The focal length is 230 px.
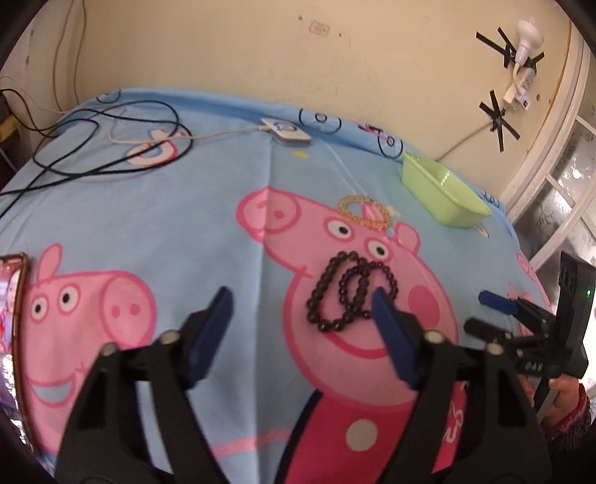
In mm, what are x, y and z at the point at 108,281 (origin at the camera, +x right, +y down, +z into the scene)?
(-132, 31, 115)

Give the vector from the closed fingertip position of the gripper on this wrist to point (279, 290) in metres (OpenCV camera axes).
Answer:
(-0.015, 0.003, 0.030)

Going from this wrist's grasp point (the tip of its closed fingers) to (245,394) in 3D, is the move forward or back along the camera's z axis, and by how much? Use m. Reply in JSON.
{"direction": "back", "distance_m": 0.027}

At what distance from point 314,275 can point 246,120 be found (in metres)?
0.312

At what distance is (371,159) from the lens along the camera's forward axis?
0.404 meters

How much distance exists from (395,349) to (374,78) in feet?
1.510

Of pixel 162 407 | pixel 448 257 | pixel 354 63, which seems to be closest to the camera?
pixel 162 407

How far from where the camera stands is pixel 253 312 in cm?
14.1

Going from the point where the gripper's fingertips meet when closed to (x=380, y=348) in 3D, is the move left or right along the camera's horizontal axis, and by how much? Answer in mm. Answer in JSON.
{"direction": "right", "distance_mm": 59}

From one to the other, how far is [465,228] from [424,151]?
0.738ft

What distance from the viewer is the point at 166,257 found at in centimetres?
14.6

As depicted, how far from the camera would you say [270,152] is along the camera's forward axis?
0.301 m

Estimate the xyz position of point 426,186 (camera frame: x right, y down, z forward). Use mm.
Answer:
(203, -82, 328)

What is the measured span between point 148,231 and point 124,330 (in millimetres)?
83

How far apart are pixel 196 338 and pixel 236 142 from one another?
28.5cm

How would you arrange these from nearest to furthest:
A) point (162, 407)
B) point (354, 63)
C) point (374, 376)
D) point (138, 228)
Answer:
point (162, 407) → point (374, 376) → point (138, 228) → point (354, 63)

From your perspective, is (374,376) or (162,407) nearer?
(162,407)

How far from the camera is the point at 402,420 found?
0.110m

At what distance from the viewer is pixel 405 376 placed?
0.066 meters

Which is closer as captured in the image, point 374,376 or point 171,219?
point 374,376

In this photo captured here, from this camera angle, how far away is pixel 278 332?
137 millimetres

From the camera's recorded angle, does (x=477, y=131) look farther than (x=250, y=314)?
Yes

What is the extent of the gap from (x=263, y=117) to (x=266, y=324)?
35.7 centimetres

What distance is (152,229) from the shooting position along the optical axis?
0.157 meters

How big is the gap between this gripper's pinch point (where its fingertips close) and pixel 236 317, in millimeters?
44

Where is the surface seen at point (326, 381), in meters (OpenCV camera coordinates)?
(0.016, 0.090, 0.123)

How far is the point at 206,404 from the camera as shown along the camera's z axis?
92 millimetres
